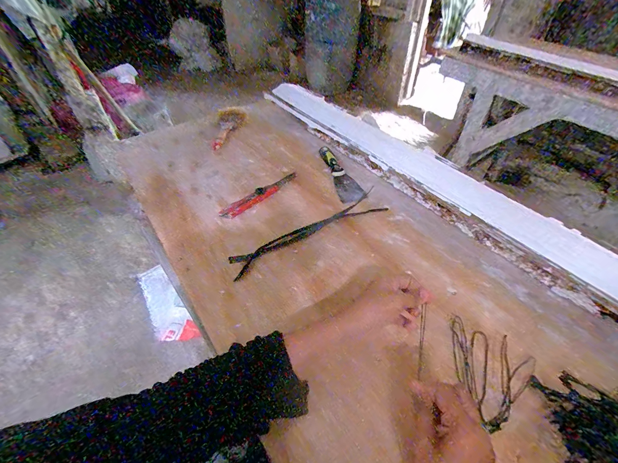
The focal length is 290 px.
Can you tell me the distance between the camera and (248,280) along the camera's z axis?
46.7cm

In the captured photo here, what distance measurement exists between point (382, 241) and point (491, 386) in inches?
10.16

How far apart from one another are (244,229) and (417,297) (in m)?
0.317

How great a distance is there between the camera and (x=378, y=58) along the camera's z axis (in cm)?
245.1

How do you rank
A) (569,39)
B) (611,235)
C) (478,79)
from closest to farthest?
1. (478,79)
2. (569,39)
3. (611,235)

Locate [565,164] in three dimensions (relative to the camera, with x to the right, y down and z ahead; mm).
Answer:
(1574, -415, 1798)

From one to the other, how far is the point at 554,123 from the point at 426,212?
5.768ft

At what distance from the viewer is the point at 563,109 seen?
1.014 metres

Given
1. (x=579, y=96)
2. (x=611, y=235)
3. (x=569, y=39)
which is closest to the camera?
(x=579, y=96)

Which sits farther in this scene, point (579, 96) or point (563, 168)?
point (563, 168)

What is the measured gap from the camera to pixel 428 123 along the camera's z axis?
100.53 inches

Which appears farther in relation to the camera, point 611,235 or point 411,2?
point 411,2

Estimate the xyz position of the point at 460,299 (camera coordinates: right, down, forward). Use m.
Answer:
(0.230, 0.103, 0.446)

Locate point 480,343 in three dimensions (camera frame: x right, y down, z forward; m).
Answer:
(0.233, 0.153, 0.398)

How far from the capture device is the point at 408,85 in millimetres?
2469

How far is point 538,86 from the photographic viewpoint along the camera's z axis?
1058mm

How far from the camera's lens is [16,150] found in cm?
63.7

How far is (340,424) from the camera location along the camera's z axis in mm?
334

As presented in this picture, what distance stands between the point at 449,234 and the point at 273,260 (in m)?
0.324

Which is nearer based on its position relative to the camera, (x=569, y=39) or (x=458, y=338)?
(x=458, y=338)

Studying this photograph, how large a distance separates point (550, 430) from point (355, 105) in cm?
274.8

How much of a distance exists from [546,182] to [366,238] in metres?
1.986

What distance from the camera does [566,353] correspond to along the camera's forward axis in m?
0.387
